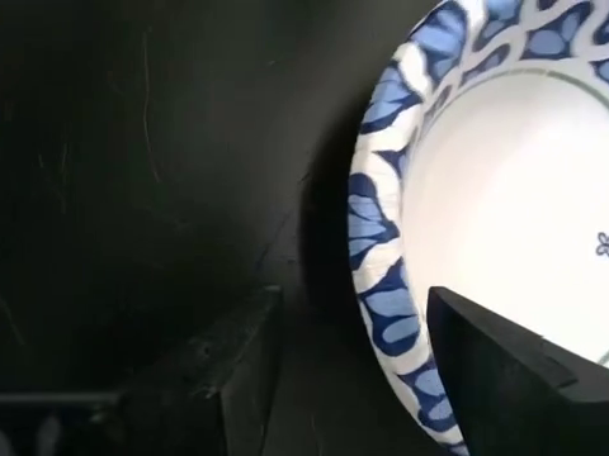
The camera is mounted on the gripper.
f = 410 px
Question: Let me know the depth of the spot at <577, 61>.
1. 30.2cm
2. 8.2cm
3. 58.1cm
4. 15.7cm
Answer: 4

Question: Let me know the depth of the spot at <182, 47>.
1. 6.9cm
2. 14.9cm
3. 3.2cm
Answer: 2

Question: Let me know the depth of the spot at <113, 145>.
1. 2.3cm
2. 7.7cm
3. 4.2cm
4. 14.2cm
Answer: 4

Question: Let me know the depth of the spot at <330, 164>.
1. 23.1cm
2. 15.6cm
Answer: 2

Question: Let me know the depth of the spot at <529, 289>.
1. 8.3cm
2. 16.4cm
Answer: 2

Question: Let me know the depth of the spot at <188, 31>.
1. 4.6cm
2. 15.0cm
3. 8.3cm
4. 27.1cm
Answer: 2

